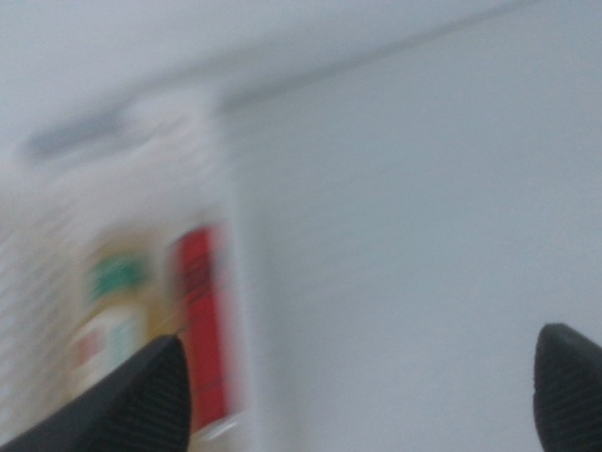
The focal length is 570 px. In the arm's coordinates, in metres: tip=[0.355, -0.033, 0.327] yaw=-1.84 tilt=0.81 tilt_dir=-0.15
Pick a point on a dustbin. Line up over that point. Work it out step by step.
Dustbin: at (15, 251)
Where the gripper would land: (418, 445)
Offset right in the image ≈ -0.273 m
Offset up in the image ≈ 0.139 m
Image right, in the arm's axes = (cos(yaw), sin(yaw)) = (cos(-1.84), sin(-1.84)) = (-0.266, -0.964)
Image up, in the arm's axes = (-sin(yaw), cos(yaw)) = (0.964, -0.266)
Move = offset right * image right + offset up * image up = -0.273 * (-0.266, -0.964) + 0.139 * (0.964, -0.266) = (0.207, 0.226) m
Goal = tip + move = (0.355, -0.033) + (0.207, 0.226) = (0.562, 0.193) m
Distance to move = sqrt(0.207^2 + 0.226^2) = 0.306 m
Lined up to begin with (within 0.02 m)? 0.306 >= 0.02, so no
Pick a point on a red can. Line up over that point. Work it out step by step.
Red can: at (201, 319)
Where the gripper would land: (418, 445)
Offset right in the image ≈ -0.146 m
Offset up in the image ≈ 0.089 m
Image right, in the arm's axes = (cos(yaw), sin(yaw)) = (cos(-1.84), sin(-1.84)) = (-0.266, -0.964)
Image up, in the arm's axes = (-sin(yaw), cos(yaw)) = (0.964, -0.266)
Move = offset right * image right + offset up * image up = -0.146 * (-0.266, -0.964) + 0.089 * (0.964, -0.266) = (0.125, 0.117) m
Goal = tip + move = (0.355, -0.033) + (0.125, 0.117) = (0.480, 0.084) m
Distance to move = sqrt(0.125^2 + 0.117^2) = 0.171 m
Lined up to begin with (within 0.02 m)? 0.171 >= 0.02, so no
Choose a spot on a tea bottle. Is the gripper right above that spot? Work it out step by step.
Tea bottle: at (110, 319)
Where the gripper would land: (418, 445)
Offset right in the image ≈ -0.220 m
Offset up in the image ≈ 0.097 m
Image right, in the arm's axes = (cos(yaw), sin(yaw)) = (cos(-1.84), sin(-1.84)) = (-0.266, -0.964)
Image up, in the arm's axes = (-sin(yaw), cos(yaw)) = (0.964, -0.266)
Move = offset right * image right + offset up * image up = -0.220 * (-0.266, -0.964) + 0.097 * (0.964, -0.266) = (0.152, 0.186) m
Goal = tip + move = (0.355, -0.033) + (0.152, 0.186) = (0.507, 0.153) m
Distance to move = sqrt(0.152^2 + 0.186^2) = 0.240 m
Lined up (within 0.02 m)? 0.240 >= 0.02, so no
